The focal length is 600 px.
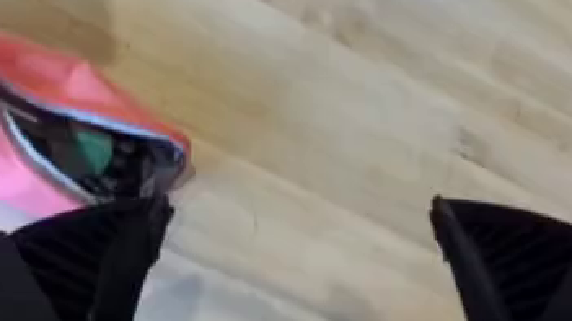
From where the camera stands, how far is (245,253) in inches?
18.32

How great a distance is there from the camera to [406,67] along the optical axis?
0.542 m

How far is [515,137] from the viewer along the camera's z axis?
1.821 ft

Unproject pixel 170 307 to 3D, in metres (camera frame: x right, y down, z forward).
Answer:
(-0.085, 0.108, 0.442)

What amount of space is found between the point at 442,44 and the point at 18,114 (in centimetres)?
37.4

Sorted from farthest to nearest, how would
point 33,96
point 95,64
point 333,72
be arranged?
point 333,72
point 95,64
point 33,96

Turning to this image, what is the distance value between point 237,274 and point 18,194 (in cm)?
16.6

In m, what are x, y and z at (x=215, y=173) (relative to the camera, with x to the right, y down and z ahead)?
(-0.055, 0.010, 0.474)

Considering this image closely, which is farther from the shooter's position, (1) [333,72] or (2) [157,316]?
(1) [333,72]

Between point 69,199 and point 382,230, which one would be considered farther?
point 382,230

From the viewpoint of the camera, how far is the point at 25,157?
37.3 centimetres

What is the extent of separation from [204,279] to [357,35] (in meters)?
0.255

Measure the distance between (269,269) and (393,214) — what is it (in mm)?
117

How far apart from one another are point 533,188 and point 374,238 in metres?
0.169

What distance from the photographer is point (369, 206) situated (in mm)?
501

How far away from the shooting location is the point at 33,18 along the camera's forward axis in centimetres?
46.5

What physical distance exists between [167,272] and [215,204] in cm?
6.3

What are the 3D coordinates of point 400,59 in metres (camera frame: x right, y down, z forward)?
(0.105, -0.093, 0.543)

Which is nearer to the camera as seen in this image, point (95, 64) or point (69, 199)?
point (69, 199)

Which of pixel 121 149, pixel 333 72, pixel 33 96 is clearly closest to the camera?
pixel 33 96

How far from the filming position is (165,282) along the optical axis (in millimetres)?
445

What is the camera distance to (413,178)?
517 millimetres

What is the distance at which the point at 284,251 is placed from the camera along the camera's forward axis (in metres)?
0.473
